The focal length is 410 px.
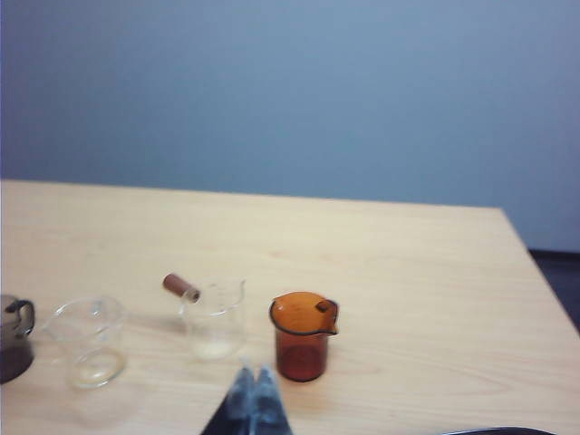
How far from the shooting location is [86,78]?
162.1 cm

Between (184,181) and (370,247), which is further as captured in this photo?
(184,181)

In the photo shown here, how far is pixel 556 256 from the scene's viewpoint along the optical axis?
1.926 metres

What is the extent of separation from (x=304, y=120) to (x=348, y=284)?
4.004 feet

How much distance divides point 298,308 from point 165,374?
5.49 inches

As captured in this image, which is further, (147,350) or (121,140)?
(121,140)

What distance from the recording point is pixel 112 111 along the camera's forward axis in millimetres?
1677

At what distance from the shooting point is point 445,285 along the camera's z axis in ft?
1.691

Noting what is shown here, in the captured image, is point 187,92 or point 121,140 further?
point 121,140

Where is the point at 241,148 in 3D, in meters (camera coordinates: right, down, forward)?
(-0.224, -0.284, 1.718)

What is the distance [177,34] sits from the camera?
151.9 centimetres

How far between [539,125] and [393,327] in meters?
1.516

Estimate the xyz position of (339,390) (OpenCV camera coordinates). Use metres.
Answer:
(0.040, 0.157, 0.373)

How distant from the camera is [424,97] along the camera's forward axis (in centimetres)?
158.0

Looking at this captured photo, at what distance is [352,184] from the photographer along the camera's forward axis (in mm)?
1765

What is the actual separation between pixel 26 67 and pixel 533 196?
2.136 m

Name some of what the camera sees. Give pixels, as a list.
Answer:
- amber beaker (303,333)

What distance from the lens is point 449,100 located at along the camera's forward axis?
1.580 meters
